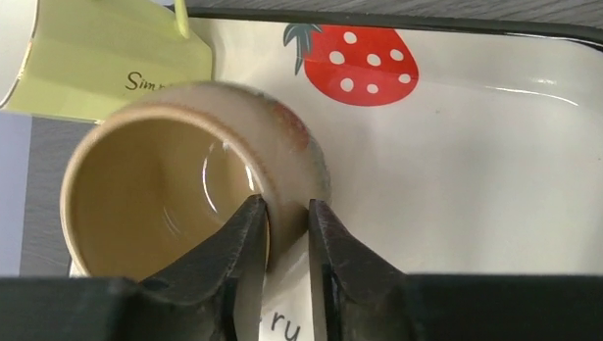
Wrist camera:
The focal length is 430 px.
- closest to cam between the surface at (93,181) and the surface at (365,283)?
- The surface at (365,283).
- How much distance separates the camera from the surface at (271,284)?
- 14.1 centimetres.
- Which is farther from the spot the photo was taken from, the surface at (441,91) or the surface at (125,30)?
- The surface at (125,30).
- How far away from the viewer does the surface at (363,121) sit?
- 20.3 centimetres.
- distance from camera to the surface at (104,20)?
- 20.1 centimetres.
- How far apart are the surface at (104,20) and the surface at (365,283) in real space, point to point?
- 18.8 centimetres.
